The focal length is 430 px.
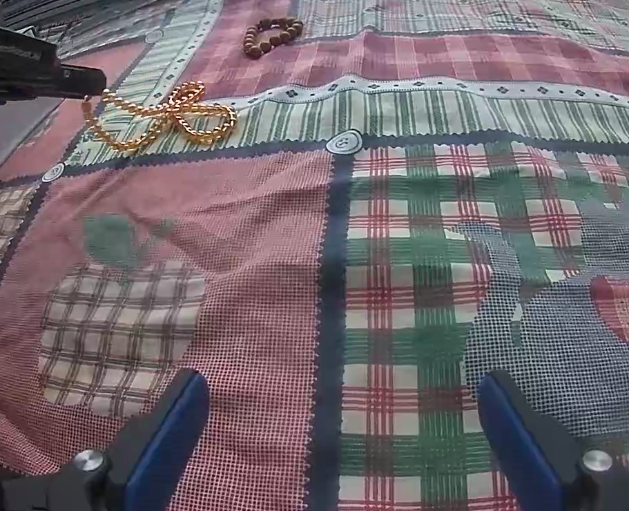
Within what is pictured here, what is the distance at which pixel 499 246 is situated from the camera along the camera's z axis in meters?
0.204

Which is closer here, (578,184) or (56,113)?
(578,184)

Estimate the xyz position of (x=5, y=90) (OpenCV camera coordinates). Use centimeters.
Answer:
(-19.0, -9.9, 19.4)

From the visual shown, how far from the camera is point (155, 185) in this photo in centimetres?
27.6

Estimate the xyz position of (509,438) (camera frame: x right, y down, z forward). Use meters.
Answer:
(0.046, 0.044, 0.087)

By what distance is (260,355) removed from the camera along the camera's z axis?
0.625 ft

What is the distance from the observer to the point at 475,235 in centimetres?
21.2

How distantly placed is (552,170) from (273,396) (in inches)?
8.17

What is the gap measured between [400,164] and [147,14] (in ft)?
1.577

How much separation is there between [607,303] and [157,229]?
25.7 cm

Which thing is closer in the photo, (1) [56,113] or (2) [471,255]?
(2) [471,255]

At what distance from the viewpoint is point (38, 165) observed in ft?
1.065

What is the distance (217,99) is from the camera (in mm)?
330

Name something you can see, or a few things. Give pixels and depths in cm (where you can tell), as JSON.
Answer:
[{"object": "necklace", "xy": [162, 118]}, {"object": "quilt", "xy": [418, 263], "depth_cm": 20.2}, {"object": "bracelet", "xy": [274, 36]}]

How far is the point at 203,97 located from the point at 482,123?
0.744ft

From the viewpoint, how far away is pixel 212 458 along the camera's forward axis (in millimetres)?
165

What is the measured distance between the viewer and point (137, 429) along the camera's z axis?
0.085 metres

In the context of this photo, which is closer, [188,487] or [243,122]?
[188,487]
